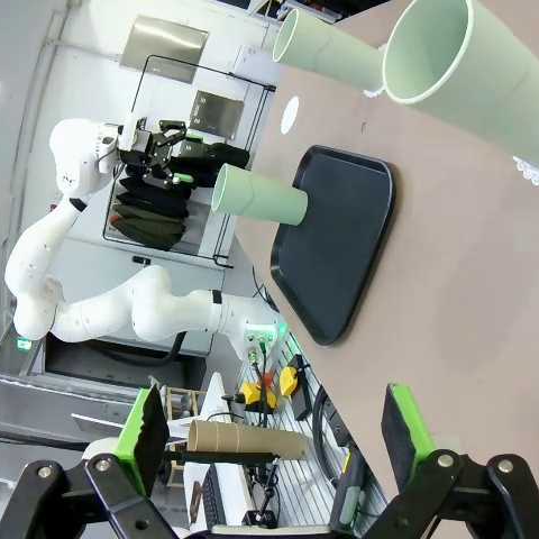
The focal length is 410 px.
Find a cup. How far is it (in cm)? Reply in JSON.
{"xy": [457, 66], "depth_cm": 17.4}
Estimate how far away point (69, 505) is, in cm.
8.8
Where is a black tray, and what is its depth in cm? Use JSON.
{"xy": [322, 257], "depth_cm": 62.6}
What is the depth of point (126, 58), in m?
3.58
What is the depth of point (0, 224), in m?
3.32
